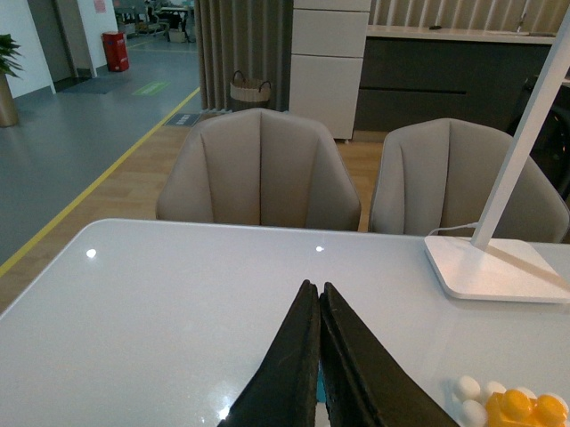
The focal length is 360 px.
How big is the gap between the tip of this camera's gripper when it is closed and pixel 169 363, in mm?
451

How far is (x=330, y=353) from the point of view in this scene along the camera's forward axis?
0.263ft

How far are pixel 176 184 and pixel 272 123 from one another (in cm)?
27.3

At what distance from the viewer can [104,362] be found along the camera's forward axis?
1.576ft

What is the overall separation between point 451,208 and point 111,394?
818mm

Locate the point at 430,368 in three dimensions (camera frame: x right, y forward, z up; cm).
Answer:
(20.0, 48.4, -20.7)

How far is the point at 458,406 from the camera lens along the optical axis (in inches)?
16.84

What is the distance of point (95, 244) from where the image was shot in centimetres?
71.1

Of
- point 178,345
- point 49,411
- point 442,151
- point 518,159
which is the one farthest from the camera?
point 442,151

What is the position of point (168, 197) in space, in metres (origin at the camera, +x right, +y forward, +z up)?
(-0.268, 0.822, 0.048)

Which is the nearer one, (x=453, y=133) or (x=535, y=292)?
(x=535, y=292)

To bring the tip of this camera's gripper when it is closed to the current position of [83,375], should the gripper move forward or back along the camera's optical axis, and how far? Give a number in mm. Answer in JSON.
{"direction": "forward", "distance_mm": 361}

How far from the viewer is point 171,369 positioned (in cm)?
47.4

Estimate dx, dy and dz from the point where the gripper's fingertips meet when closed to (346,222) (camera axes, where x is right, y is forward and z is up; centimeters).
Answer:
(14.1, 75.3, 0.9)

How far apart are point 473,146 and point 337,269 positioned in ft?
1.616

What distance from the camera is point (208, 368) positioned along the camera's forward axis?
1.563 ft

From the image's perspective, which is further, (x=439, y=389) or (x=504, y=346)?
(x=504, y=346)

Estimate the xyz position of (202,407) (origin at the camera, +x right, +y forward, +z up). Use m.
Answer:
(-0.100, 0.430, -0.232)

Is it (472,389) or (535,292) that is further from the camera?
(535,292)

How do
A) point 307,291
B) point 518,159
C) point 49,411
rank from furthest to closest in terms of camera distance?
1. point 518,159
2. point 49,411
3. point 307,291

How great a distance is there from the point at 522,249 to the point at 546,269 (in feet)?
0.199

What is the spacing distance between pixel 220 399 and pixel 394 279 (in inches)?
14.53

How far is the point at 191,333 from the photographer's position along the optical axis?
52.8cm

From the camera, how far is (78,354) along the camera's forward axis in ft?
1.609

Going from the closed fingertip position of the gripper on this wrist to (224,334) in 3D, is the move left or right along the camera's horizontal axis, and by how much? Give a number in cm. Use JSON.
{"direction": "left", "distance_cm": 9.7}

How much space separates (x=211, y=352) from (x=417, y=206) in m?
0.605

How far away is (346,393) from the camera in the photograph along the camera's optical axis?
0.231ft
